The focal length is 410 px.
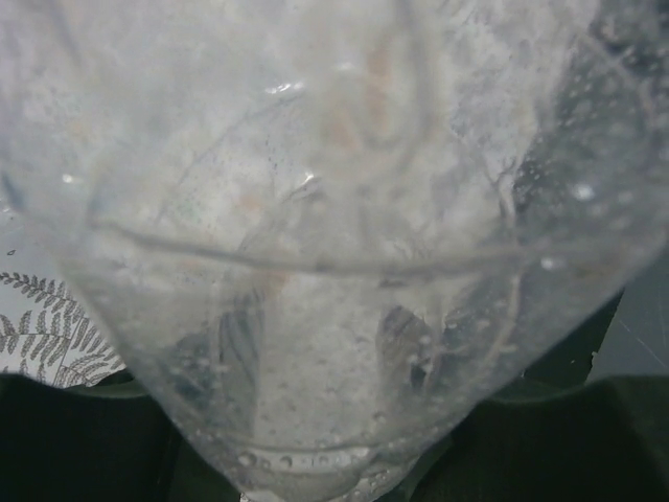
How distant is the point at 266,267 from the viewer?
0.23 meters

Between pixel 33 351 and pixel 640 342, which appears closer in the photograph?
pixel 33 351

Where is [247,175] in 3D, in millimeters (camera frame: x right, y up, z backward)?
(-45, 45, -232)

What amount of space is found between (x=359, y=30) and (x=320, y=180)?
0.294ft

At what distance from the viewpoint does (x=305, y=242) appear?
0.23 meters

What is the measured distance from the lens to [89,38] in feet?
0.70

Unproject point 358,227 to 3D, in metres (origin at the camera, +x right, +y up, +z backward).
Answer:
(0.018, 0.016, -0.234)

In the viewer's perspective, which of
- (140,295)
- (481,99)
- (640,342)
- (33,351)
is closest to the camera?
(33,351)

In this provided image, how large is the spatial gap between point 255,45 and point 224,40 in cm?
1.7

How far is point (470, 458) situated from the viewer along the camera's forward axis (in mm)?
67

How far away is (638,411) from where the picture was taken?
0.04m

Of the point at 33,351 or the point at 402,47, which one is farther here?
the point at 402,47

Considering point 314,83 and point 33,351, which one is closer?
point 33,351

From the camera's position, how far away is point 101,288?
226 millimetres

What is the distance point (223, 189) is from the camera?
23.1 cm

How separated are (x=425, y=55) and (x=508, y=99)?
6.2cm

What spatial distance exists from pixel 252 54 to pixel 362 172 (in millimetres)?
89

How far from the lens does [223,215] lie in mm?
231

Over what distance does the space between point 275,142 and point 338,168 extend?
0.126ft

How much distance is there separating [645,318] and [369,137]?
0.845 feet

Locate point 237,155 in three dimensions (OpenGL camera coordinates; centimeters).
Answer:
(-5.0, 5.6, -23.1)

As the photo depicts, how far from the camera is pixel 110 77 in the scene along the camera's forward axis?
0.724 ft

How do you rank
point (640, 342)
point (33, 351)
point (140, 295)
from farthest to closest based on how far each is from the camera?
point (640, 342) > point (140, 295) > point (33, 351)
